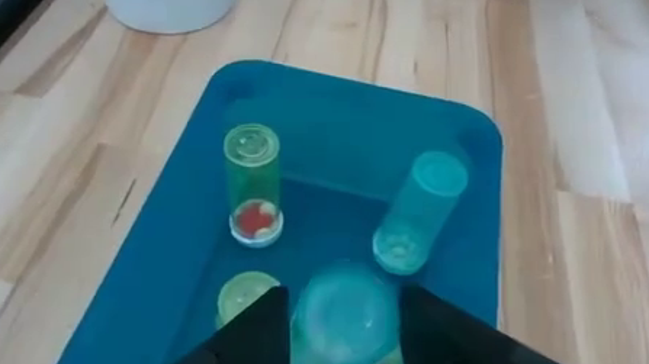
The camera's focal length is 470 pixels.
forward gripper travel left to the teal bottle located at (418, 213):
89 mm
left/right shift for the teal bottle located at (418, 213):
Right 36 mm
